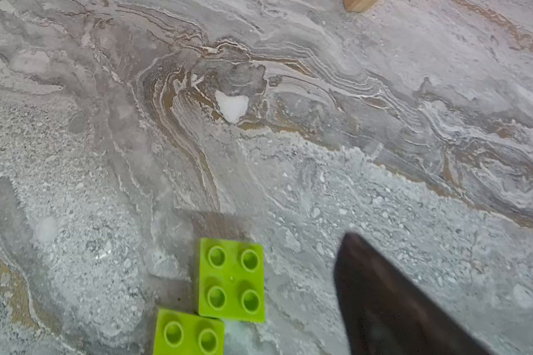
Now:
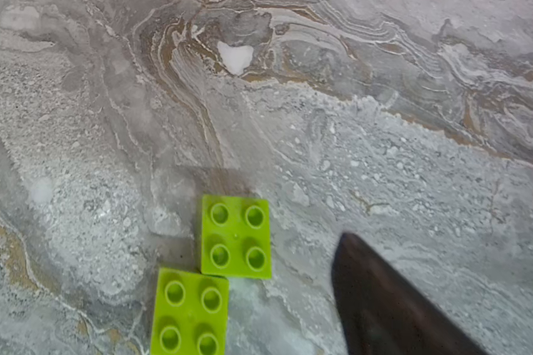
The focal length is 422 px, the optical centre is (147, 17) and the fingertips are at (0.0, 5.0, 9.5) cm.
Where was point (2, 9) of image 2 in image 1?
[14, 53]
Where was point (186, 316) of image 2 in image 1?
out of view
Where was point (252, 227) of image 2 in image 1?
[247, 270]
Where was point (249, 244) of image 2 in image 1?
[245, 287]
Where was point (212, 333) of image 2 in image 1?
out of view
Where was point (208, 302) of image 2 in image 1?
[205, 344]
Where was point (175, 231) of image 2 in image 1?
[173, 274]
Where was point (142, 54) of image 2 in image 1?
[145, 100]
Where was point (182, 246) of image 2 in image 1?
[179, 289]
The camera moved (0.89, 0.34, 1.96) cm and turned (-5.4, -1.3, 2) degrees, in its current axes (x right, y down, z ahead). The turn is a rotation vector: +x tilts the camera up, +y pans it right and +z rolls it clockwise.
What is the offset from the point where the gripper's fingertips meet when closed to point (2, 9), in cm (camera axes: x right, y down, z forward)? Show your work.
In image 1: (14, 53)
Lens distortion: small
With the camera's turn undone = (14, 53) rotated by (5.4, 1.3, -2) degrees = (26, 17)
Parallax in x = 26 - 2 = 24 px
Pixels from centre = 26 - 147 = -121 px
Depth = (focal length · move right - pixels from centre · move ahead) / parallax = (422 · 0.89 - (-121) · 1.96) / 24 = (375.58 - (-237.16)) / 24 = 612.74 / 24 = 25.5 cm
Right of the camera = (x - centre x) · depth / focal length = (2 - 147) · 25.5 / 422 = -8.8 cm
Down from the camera = (y - centre y) · depth / focal length = (9 - 17) · 25.5 / 422 = -0.5 cm
From the fingertips = (right, down, depth) - fingertips = (-8.8, -0.5, 25.5) - (0.0, 5.0, 9.5) = (-8.8, -5.5, 16.0) cm
Is that point where the fingertips would close? no
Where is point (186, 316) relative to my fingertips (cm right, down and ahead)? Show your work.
In image 1: out of view, so can't triangulate
Depth ≈ 18.5 cm
Right of the camera ≈ 1.7 cm
Down from the camera ≈ 12.3 cm
From the fingertips = (right, down, depth) - fingertips = (1.7, 12.3, 18.5) - (0.0, 5.0, 9.5) = (1.7, 7.3, 9.0) cm
Is that point where the fingertips would close? no
